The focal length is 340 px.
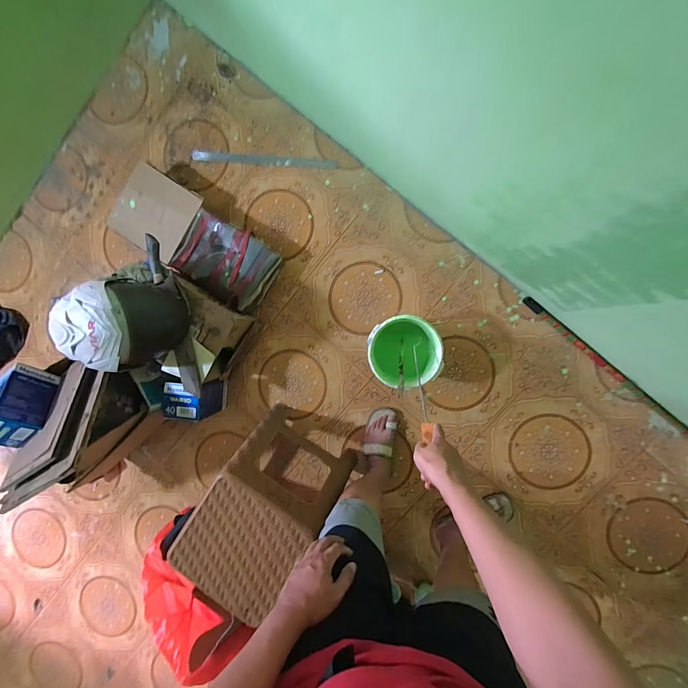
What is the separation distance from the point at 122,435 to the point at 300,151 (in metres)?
1.08

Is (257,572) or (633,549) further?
(633,549)

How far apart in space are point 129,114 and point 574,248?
1489 mm

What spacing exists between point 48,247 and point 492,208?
5.122 ft

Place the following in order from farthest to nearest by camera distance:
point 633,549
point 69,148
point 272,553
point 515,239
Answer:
point 69,148 → point 633,549 → point 515,239 → point 272,553

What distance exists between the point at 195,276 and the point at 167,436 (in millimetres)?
611

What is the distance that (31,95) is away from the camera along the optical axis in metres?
1.13

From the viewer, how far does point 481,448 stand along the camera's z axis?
1136 millimetres

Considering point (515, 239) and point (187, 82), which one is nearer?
point (515, 239)

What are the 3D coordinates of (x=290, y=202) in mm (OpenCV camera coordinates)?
(-186, -493, 1170)

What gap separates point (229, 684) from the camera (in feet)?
1.23

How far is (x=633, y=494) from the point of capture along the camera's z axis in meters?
1.09

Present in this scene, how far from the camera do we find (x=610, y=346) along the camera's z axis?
1.04 metres

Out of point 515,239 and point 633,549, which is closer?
point 515,239

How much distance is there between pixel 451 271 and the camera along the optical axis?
112.4cm

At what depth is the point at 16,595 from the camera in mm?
1379

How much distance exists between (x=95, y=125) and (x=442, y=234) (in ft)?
4.32

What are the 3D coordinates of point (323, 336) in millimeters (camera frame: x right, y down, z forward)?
(-72, -28, 1184)

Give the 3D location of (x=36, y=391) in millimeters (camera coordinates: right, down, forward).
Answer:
(-895, 137, 967)

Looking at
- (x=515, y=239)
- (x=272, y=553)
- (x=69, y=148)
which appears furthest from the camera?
(x=69, y=148)

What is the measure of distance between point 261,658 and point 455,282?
104.0cm

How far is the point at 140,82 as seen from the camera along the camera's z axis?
3.907 feet

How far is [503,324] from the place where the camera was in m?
1.11
